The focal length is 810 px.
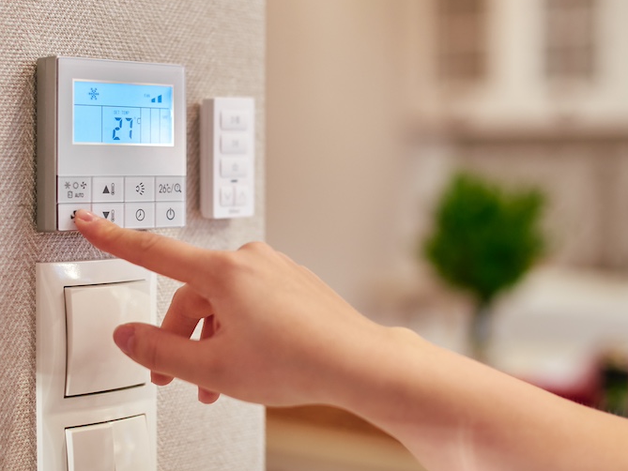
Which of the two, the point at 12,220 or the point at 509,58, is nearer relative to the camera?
the point at 12,220

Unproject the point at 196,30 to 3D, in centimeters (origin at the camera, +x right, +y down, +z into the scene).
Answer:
(-10, -17, 65)

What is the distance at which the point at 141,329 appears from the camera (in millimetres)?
509

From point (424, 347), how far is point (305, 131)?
2917mm

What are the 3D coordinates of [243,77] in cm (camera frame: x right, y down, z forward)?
(-6, -14, 69)

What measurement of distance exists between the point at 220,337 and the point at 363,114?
11.0 feet

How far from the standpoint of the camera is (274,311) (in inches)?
18.8

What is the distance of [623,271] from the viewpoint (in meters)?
3.96

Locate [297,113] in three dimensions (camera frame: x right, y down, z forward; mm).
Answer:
(-71, -510, 3346)

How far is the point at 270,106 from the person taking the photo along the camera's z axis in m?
3.35

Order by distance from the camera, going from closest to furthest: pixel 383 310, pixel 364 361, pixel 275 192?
pixel 364 361 → pixel 275 192 → pixel 383 310

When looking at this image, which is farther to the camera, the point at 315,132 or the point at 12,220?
the point at 315,132

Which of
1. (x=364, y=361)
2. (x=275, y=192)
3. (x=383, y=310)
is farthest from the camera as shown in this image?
(x=383, y=310)

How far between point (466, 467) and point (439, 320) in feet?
11.2

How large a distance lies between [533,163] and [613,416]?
144 inches

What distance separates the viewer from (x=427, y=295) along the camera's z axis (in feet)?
12.7

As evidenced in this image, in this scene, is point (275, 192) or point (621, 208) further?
point (621, 208)

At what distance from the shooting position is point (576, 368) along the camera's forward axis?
2267 millimetres

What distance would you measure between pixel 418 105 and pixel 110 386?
11.7 feet

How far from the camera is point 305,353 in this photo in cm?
47

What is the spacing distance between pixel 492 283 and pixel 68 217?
6.00 ft

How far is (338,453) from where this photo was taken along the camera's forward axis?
1.91 meters

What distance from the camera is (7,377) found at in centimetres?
54
